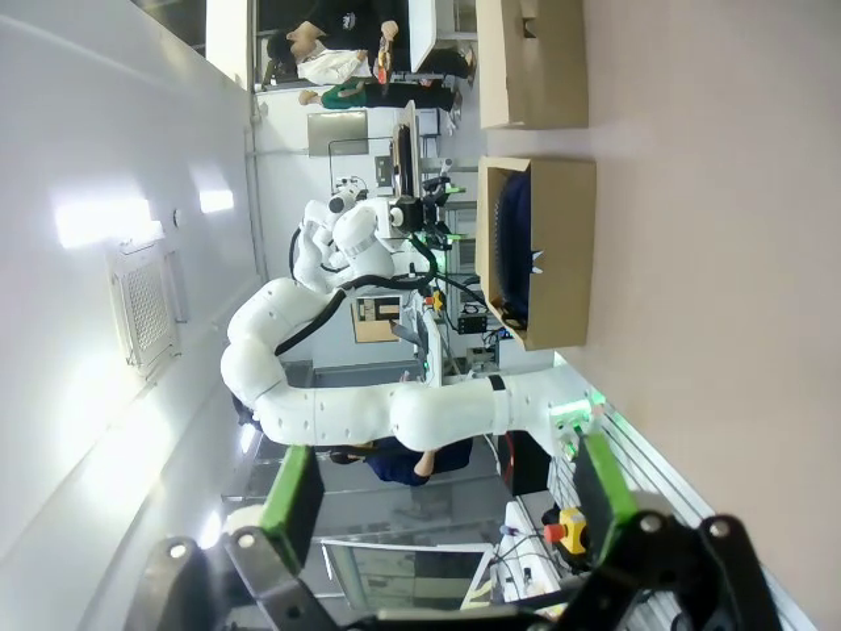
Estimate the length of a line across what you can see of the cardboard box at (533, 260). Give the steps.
Real size ~ 23.5 cm
Endpoints: (529, 349), (538, 158)
Size in pixels = sqrt((538 - 529)**2 + (349 - 158)**2) = 191 px
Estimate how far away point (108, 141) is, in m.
2.196
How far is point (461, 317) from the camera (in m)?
2.422
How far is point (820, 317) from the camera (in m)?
0.231
